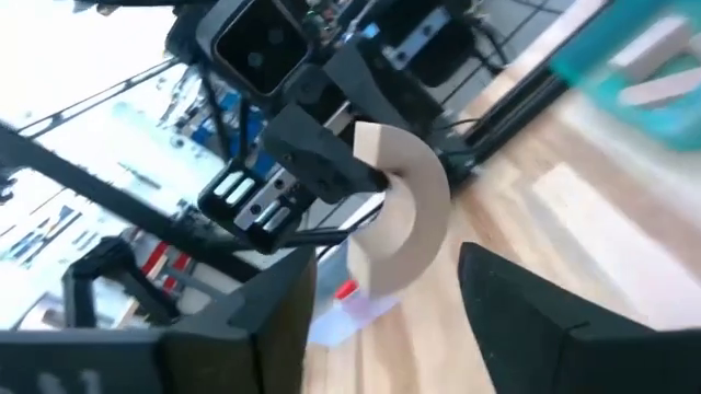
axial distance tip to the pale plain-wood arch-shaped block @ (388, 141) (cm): 2.2
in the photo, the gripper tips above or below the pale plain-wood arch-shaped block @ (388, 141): below
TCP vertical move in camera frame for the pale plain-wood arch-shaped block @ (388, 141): up
